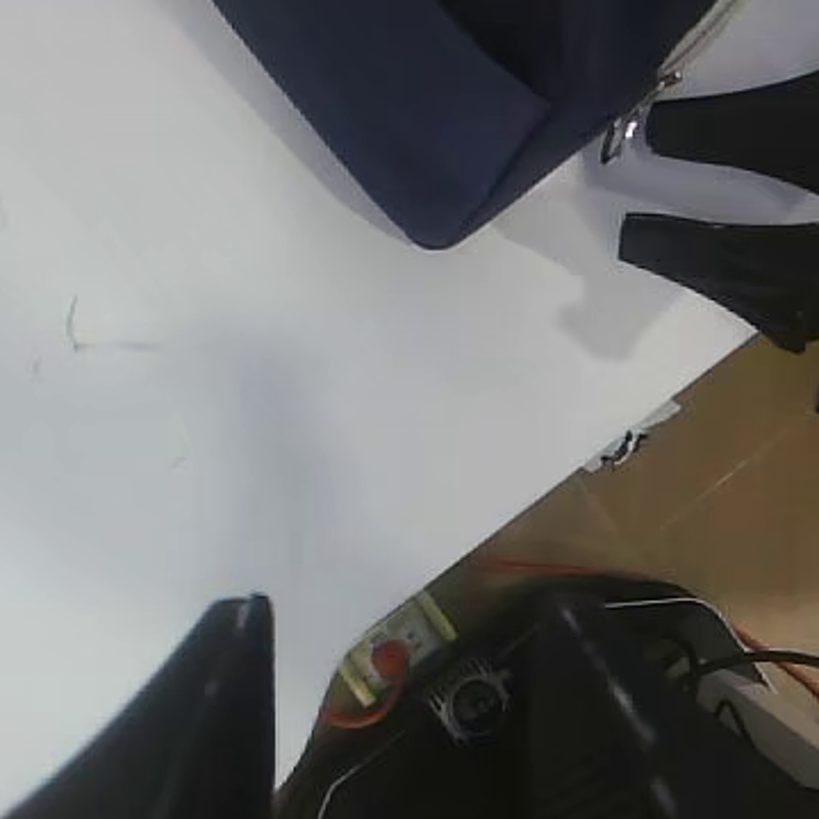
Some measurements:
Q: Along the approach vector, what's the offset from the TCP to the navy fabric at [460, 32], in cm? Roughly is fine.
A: Approximately 24 cm
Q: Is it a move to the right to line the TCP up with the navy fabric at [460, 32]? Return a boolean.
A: True
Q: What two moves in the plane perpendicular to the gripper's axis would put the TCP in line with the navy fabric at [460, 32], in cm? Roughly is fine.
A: 2 cm to the right, 5 cm up
